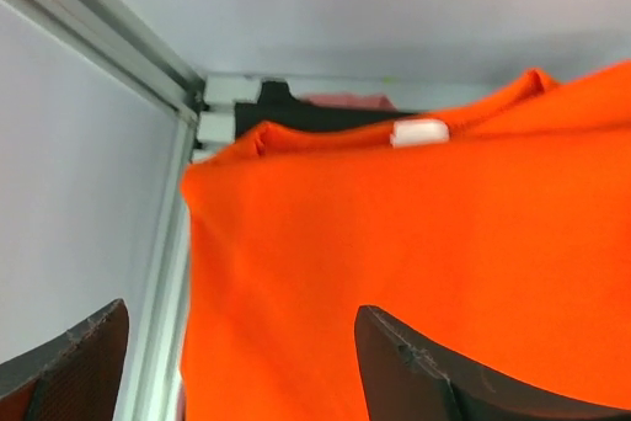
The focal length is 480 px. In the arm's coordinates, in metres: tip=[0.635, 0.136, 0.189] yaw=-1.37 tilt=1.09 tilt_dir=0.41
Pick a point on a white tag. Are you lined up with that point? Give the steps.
White tag: pixel (412, 132)
Going straight down, the gripper lands at: (312, 322)
Offset right in the picture ~ 0.050 m
Offset up in the picture ~ 0.088 m
Picture right, in the arm's axes = (cos(yaw), sin(yaw)) = (cos(-1.37), sin(-1.37)) = (0.199, -0.980)
Picture up, in the arm's axes = (-sin(yaw), cos(yaw)) = (0.980, 0.199)
Move = offset right * picture right + offset up * picture up = 0.050 * (0.199, -0.980) + 0.088 * (0.980, 0.199) = (0.096, -0.031) m
New position = tip + move = (0.635, 0.136) + (0.096, -0.031) = (0.731, 0.105) m
Distance to move = sqrt(0.096**2 + (-0.031)**2) = 0.101 m
Lined up (within 0.02 m)? 0.101 >= 0.02, so no
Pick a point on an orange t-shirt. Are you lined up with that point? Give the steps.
Orange t-shirt: pixel (500, 236)
Going straight down, the gripper lands at: (312, 322)
Offset right in the picture ~ 0.083 m
Offset up in the picture ~ 0.035 m
Picture right, in the arm's axes = (cos(yaw), sin(yaw)) = (cos(-1.37), sin(-1.37)) = (0.199, -0.980)
Picture up, in the arm's axes = (-sin(yaw), cos(yaw)) = (0.980, 0.199)
Move = offset right * picture right + offset up * picture up = 0.083 * (0.199, -0.980) + 0.035 * (0.980, 0.199) = (0.051, -0.074) m
New position = tip + move = (0.635, 0.136) + (0.051, -0.074) = (0.686, 0.062) m
Distance to move = sqrt(0.051**2 + (-0.074)**2) = 0.090 m
Lined up (within 0.02 m)? 0.090 >= 0.02, so no
